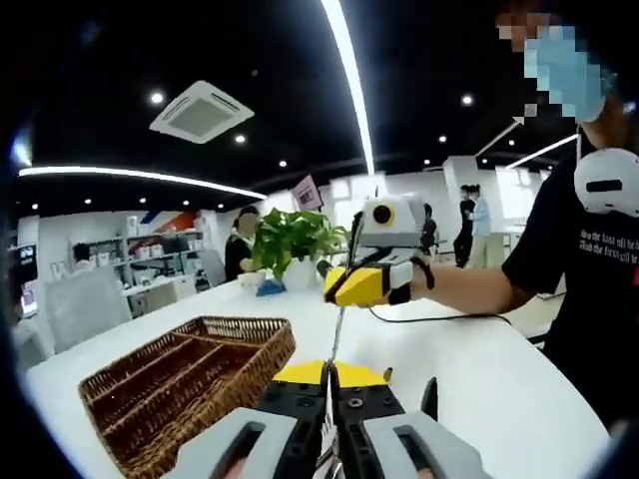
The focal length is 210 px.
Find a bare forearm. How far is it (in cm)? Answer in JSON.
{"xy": [475, 291], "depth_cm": 29.8}
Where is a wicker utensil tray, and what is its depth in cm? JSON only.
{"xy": [181, 376], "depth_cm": 18.5}
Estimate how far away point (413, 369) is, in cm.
22.9
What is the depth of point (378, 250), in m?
0.243
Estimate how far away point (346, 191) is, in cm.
497.3
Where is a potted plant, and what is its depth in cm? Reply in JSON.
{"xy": [292, 239], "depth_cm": 68.9}
